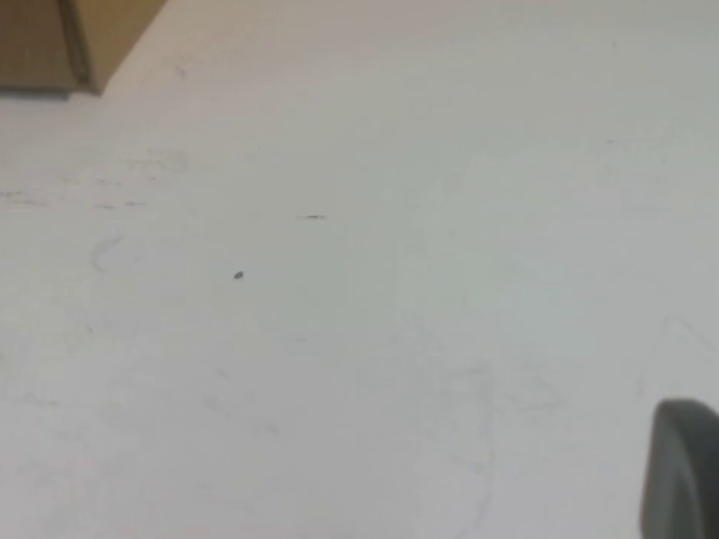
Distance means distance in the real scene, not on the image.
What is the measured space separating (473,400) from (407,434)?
0.088 ft

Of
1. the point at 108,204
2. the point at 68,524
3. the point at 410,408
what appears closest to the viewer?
the point at 68,524

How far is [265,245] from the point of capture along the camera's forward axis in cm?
37.6

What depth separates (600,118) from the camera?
1.482 ft

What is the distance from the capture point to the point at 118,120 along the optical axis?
1.518ft

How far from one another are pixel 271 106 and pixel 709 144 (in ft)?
0.701

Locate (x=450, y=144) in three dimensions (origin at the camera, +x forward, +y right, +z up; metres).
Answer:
(0.437, 0.044, 0.060)

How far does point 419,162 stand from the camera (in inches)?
16.67

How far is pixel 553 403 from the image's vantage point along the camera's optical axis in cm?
30.0

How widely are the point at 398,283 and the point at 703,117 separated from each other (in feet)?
0.646

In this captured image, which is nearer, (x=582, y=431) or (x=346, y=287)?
(x=582, y=431)

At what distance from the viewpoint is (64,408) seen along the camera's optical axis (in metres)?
0.305

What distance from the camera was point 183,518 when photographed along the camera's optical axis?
0.879 ft

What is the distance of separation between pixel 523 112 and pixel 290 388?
21.9 centimetres

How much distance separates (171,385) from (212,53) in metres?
0.265

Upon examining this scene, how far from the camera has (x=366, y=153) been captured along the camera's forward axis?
0.432m

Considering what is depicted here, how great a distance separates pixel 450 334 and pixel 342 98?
0.190 m

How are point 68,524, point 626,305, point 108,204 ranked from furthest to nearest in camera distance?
1. point 108,204
2. point 626,305
3. point 68,524

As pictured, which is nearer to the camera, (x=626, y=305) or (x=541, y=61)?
(x=626, y=305)

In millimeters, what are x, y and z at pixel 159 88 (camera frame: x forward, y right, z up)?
(489, -106, 96)

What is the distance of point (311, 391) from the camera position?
308mm

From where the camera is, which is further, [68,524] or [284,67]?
[284,67]

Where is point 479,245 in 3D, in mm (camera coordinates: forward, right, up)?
(372, 49, 10)
